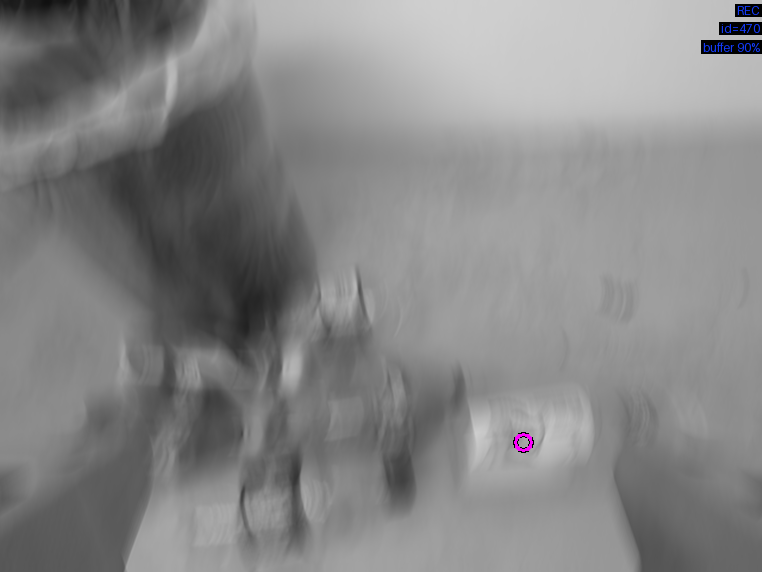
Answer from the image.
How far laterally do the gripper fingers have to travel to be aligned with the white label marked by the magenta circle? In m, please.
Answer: right by 0.087 m
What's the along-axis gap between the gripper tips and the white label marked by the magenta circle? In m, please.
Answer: 0.145 m
